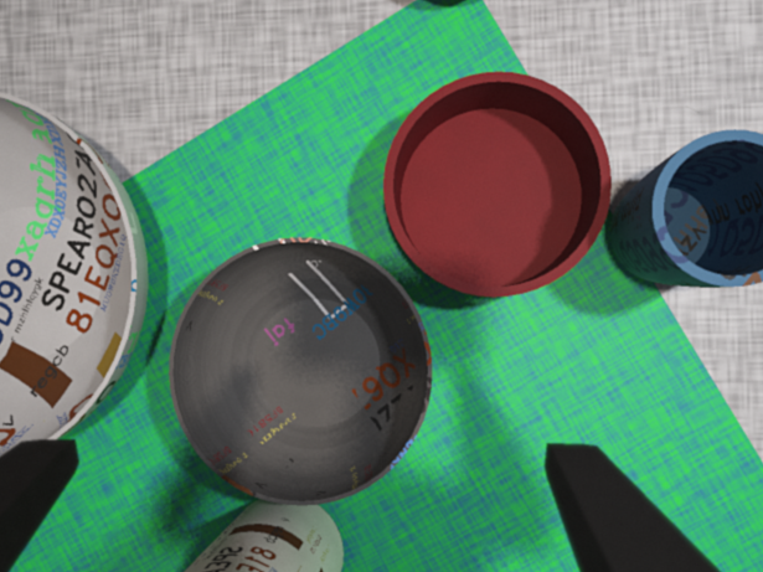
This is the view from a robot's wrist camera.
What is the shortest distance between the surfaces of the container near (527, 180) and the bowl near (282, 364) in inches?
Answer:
0.4 in
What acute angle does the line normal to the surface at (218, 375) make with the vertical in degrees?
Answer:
49°
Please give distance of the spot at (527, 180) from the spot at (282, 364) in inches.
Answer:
5.4 in
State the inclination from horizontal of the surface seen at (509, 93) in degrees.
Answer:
89°
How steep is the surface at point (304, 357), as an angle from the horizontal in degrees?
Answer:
0°
